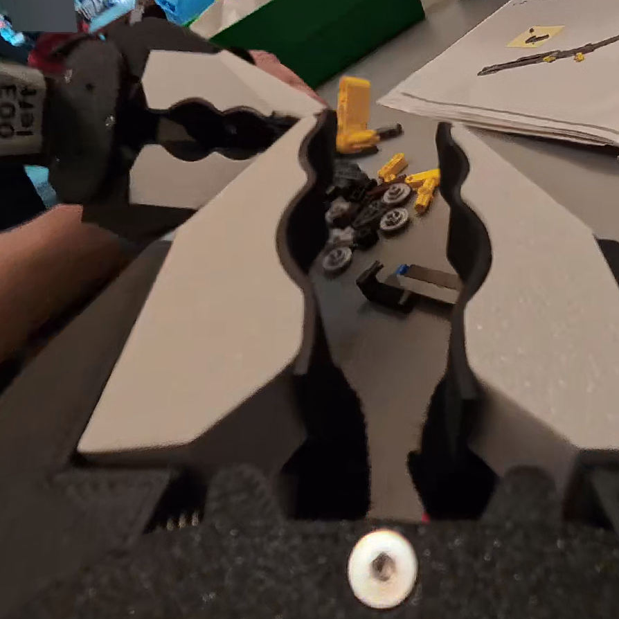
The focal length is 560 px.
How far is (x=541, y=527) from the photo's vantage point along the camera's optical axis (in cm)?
5.6

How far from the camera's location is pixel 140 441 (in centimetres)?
7.2

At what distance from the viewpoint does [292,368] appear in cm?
7.7

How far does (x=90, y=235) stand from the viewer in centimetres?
41.6

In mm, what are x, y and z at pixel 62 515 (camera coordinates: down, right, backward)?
(19, -24, -68)

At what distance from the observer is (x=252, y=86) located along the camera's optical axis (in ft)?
0.631

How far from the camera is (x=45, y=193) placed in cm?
134.1

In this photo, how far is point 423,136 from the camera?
380mm

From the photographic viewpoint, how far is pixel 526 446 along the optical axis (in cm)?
6.8

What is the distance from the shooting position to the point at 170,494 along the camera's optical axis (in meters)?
0.068
